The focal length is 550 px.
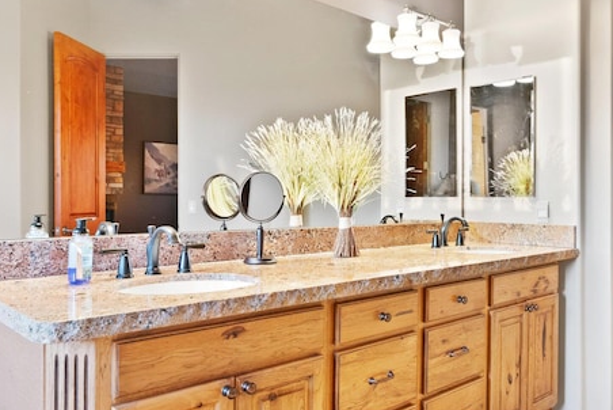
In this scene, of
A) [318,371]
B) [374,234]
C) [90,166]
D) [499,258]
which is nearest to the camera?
[318,371]

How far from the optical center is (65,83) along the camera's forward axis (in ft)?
6.15

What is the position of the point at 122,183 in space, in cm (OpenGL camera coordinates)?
(-63, 7, -198)

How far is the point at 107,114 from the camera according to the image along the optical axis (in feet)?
6.47

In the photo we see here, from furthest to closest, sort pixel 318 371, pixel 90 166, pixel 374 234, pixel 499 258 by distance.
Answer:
pixel 374 234 > pixel 499 258 > pixel 90 166 > pixel 318 371

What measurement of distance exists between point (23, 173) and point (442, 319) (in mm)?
1495

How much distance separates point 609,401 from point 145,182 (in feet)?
8.08

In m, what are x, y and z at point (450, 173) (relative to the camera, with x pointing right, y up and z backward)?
(0.84, 0.19, -3.17)

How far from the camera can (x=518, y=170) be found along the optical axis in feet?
9.67

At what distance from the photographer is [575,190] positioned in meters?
2.68

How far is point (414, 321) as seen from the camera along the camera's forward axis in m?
1.92

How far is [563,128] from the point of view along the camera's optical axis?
274 centimetres

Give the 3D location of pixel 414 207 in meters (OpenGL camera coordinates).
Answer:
(0.59, -0.01, -3.00)

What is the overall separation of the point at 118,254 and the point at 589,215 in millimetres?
2208

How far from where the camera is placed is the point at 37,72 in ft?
5.98

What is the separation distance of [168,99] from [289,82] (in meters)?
0.56

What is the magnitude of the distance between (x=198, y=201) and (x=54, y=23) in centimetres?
75

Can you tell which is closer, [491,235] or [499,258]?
[499,258]

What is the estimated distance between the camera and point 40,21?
1.84 metres

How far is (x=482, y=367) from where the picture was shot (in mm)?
2221

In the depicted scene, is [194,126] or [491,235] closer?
[194,126]

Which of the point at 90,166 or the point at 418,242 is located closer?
the point at 90,166

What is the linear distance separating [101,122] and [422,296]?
4.17 ft
